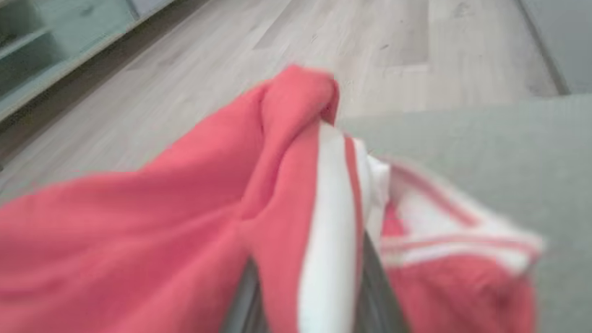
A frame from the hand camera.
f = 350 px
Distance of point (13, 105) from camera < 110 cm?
nope
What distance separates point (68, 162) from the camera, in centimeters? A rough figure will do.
about 121 cm
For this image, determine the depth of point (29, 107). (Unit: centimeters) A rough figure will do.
about 175 cm
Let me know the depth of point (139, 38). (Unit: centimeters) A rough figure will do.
about 219 cm
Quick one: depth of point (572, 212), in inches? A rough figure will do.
about 6 in
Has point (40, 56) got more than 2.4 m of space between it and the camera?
nope
